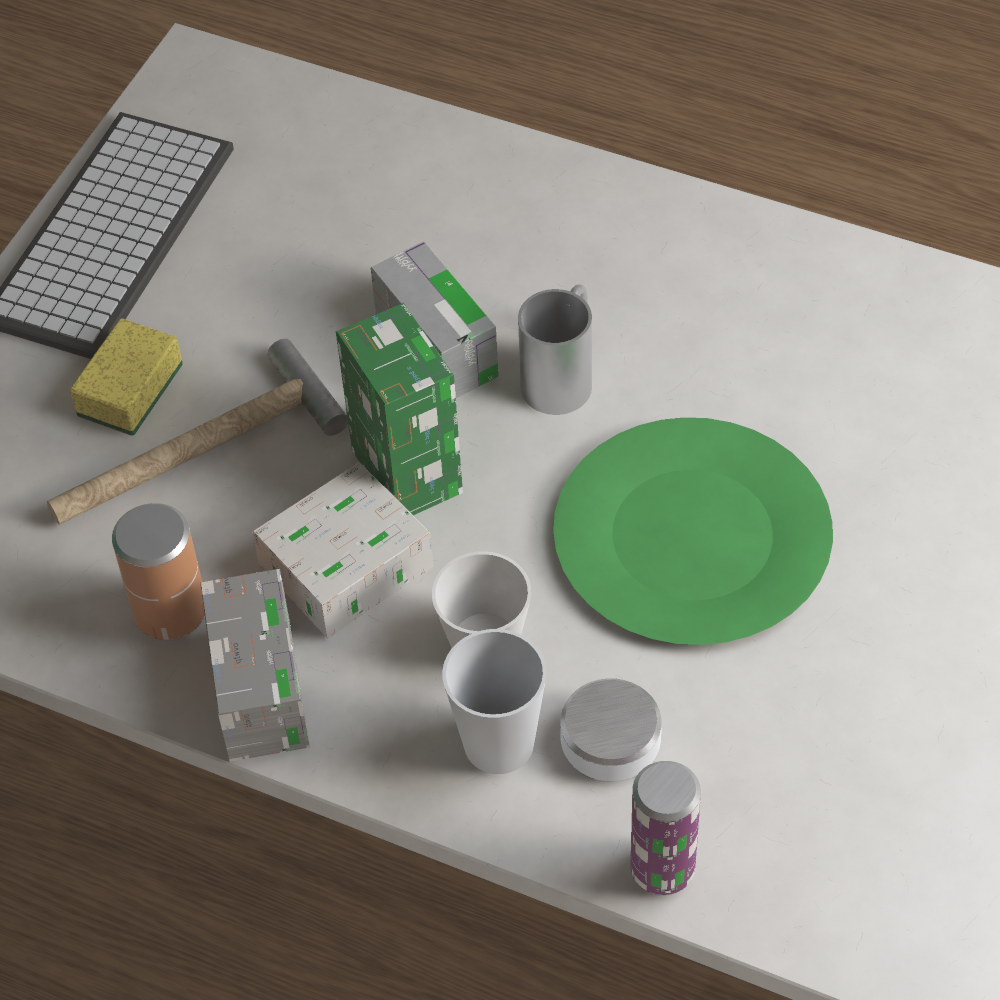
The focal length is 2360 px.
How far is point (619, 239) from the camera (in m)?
2.347
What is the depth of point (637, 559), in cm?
211.5
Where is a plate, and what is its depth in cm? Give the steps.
Pixel: (693, 531)
Opposite edges: (554, 524), (832, 538)
Span in the image = √((832 − 554)² + (538 − 524)²) = 278 px
Physical span ≈ 24.8 cm
Depth = focal length × physical span / span in the image = 2360 × 24.8 / 278 = 210.5 cm
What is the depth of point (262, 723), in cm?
197.1
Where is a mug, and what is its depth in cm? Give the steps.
Pixel: (556, 350)
Opposite edges: (555, 289), (555, 414)
Span in the image = 414 − 289 = 125 px
Physical span ≈ 11.8 cm
Depth = focal length × physical span / span in the image = 2360 × 11.8 / 125 = 222.8 cm
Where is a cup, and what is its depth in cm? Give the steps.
Pixel: (481, 595)
Opposite edges: (434, 605), (530, 586)
Span in the image = √((530 − 434)² + (605 − 586)²) = 98 px
Physical span ≈ 8.4 cm
Depth = focal length × physical span / span in the image = 2360 × 8.4 / 98 = 202.3 cm
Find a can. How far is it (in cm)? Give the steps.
Pixel: (664, 827)
Opposite edges: (631, 827), (697, 828)
Span in the image = √((697 − 631)² + (828 − 827)²) = 66 px
Physical span ≈ 5.2 cm
Depth = focal length × physical span / span in the image = 2360 × 5.2 / 66 = 185.9 cm
